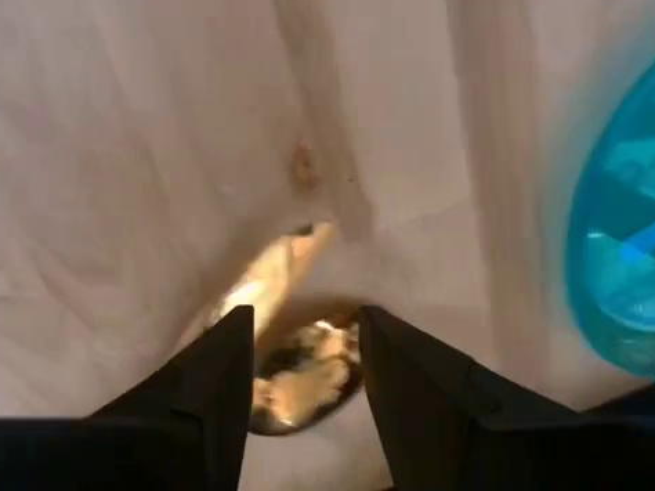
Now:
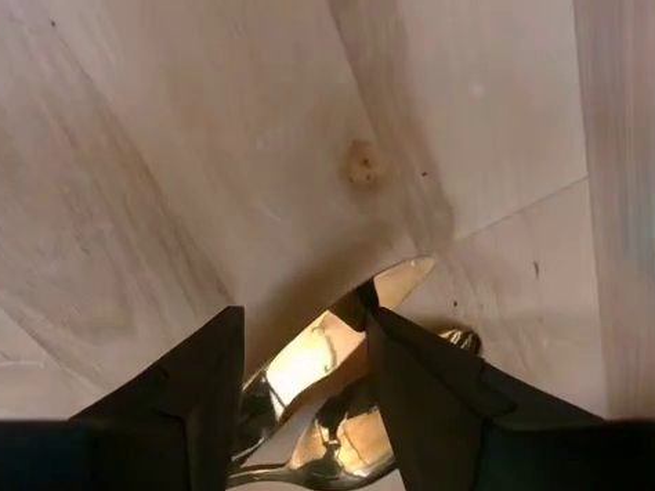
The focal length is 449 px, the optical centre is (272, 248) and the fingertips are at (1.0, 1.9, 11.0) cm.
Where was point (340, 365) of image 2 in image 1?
[271, 323]
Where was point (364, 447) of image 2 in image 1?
[292, 401]
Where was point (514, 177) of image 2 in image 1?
[416, 192]
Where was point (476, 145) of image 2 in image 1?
[388, 163]
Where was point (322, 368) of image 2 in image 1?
[262, 326]
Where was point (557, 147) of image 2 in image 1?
[447, 173]
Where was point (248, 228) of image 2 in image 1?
[215, 203]
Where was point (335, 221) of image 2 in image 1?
[283, 205]
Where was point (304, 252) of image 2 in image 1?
[257, 225]
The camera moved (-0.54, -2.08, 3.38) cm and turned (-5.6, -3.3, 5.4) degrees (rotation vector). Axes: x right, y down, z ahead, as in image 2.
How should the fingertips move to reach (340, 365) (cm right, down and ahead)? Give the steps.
Same point in image 1: (271, 323)
Lens distortion: small
With the camera's turn undone = (271, 323) rotated by (5.6, 3.3, -5.4) degrees = (302, 277)
Parallax in y = 277 - 365 = -88 px
Pixels from centre = 277 - 248 = 29 px
Depth = (focal length · move down - pixels from centre · move ahead) / parallax = (449 · (-2.08) - 29 · 3.38) / (-88) = (-933.92 - 98.02) / (-88) = -1031.94 / (-88) = 11.7 cm
Right of the camera = (x - centre x) · depth / focal length = (340 - 272) · 11.7 / 449 = 1.8 cm
Down from the camera = (y - centre y) · depth / focal length = (365 - 248) · 11.7 / 449 = 3.0 cm
Offset = (right, down, depth) - fingertips = (1.8, 3.0, 11.7) - (1.0, 1.9, 11.0) = (0.8, 1.1, 0.7) cm
Between the fingers? maybe
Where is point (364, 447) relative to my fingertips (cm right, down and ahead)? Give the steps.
Same point in image 1: (292, 401)
Lens distortion: small
With the camera's turn undone = (292, 401) rotated by (5.6, 3.3, -5.4) degrees = (329, 350)
Parallax in y = 350 - 447 = -97 px
Pixels from centre = 350 - 248 = 102 px
Depth = (focal length · move down - pixels from centre · move ahead) / parallax = (449 · (-2.08) - 102 · 3.38) / (-97) = (-933.92 - 344.76) / (-97) = -1278.68 / (-97) = 13.2 cm
Right of the camera = (x - centre x) · depth / focal length = (364 - 272) · 13.2 / 449 = 2.7 cm
Down from the camera = (y - centre y) · depth / focal length = (447 - 248) · 13.2 / 449 = 5.9 cm
Offset = (right, down, depth) - fingertips = (2.7, 5.9, 13.2) - (1.0, 1.9, 11.0) = (1.7, 4.0, 2.2) cm
Between the fingers? no
